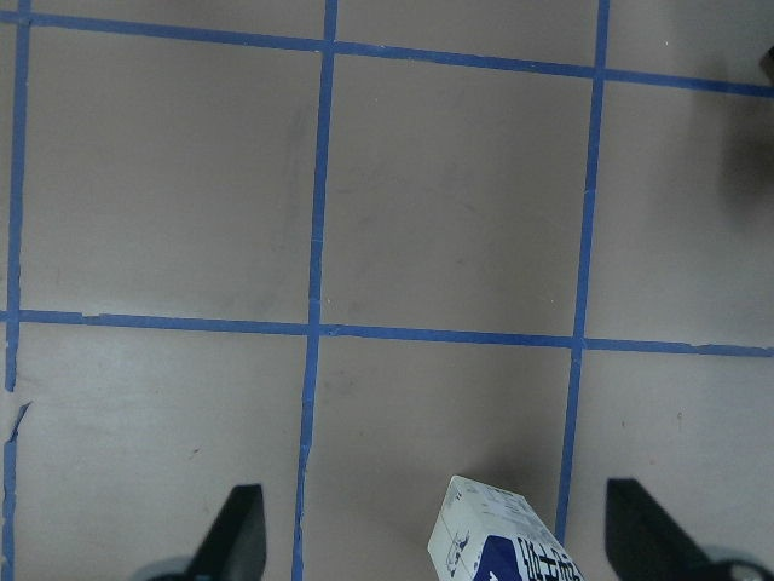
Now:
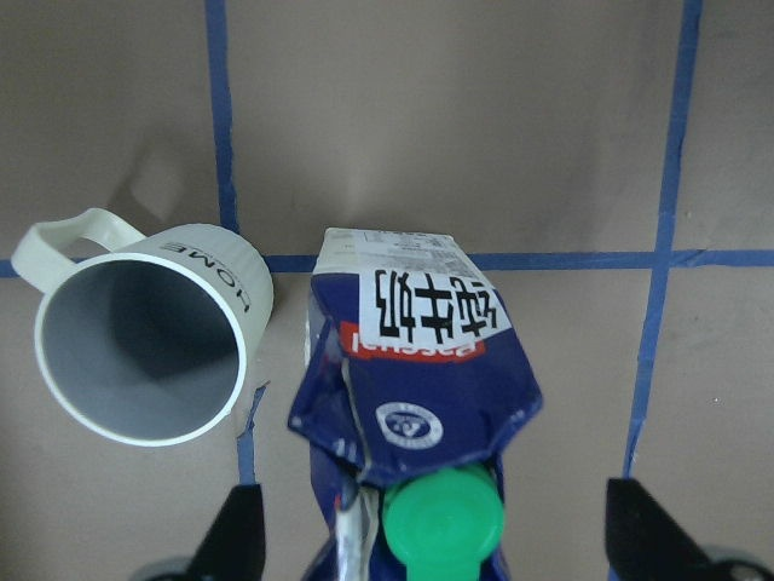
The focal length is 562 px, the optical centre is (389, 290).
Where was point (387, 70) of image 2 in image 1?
[126, 199]
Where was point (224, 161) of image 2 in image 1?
[14, 248]
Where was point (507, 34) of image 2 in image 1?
[203, 182]
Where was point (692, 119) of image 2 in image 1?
[326, 240]
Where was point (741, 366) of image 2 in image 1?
[378, 408]
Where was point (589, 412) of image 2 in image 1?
[269, 437]
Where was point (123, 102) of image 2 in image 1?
out of view
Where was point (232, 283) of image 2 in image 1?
out of view
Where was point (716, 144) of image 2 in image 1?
[344, 256]
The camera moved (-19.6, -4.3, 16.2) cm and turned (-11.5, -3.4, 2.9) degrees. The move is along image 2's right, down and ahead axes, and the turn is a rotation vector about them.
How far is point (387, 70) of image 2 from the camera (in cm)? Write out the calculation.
Match in image 1: (126, 199)
Lens distortion: small
Without the rotation = (126, 199) rotated by (11.5, 3.4, -2.9) degrees = (146, 95)
Parallax in x = 146 - 387 = -241 px
Pixels from centre = 146 - 389 = -243 px
Depth = (focal length * move right - pixels from centre * move ahead) / parallax = (562 * (-19.6) - (-243) * 16.2) / (-241) = (-11015.2 - (-3936.6)) / (-241) = -7078.6 / (-241) = 29.4 cm
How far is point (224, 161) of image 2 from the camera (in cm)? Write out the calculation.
Match in image 1: (14, 248)
Lens distortion: small
Without the rotation = (14, 248) rotated by (11.5, 3.4, -2.9) degrees = (45, 154)
Parallax in x = 45 - 224 = -179 px
Pixels from centre = 45 - 389 = -344 px
Depth = (focal length * move right - pixels from centre * move ahead) / parallax = (562 * (-19.6) - (-344) * 16.2) / (-179) = (-11015.2 - (-5572.8)) / (-179) = -5442.4 / (-179) = 30.4 cm
